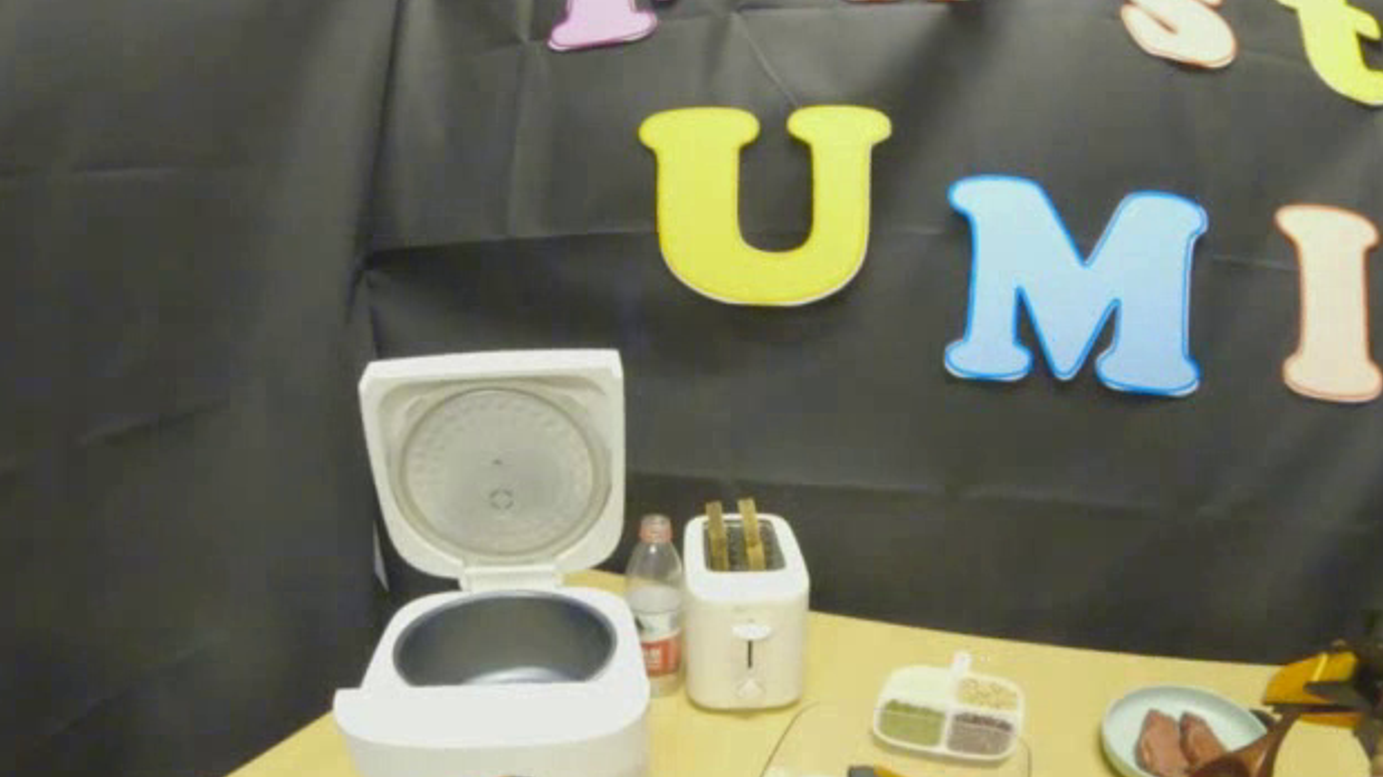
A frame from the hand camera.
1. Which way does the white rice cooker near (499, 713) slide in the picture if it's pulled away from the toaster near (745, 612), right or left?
left
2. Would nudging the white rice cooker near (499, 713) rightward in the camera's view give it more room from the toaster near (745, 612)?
no
